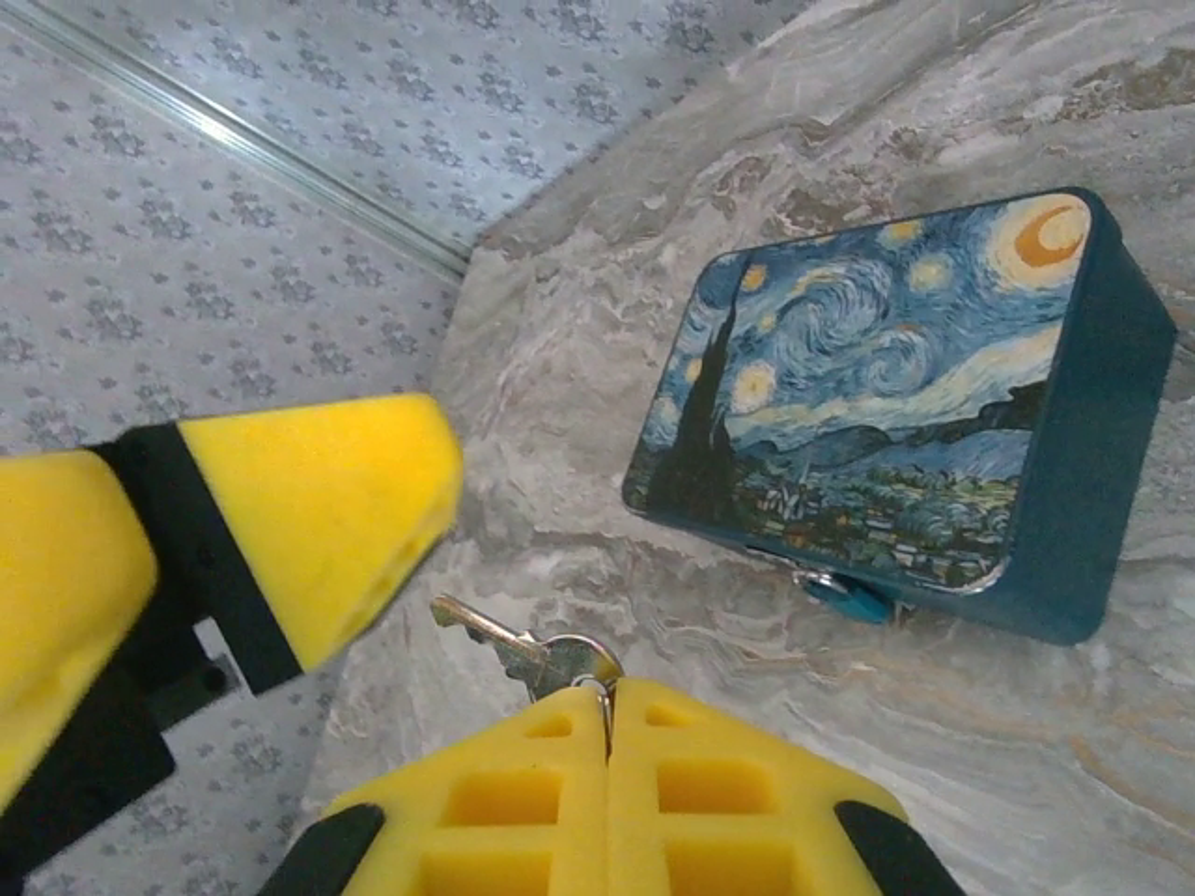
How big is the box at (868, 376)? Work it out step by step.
Physical size ≈ 18.3 cm
Opposite edges: (681, 328), (1145, 448)
Size in the image = √((1145 - 681)² + (448 - 328)²) = 479 px
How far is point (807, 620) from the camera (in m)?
0.318
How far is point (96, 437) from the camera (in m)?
0.645
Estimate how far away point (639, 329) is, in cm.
51.3
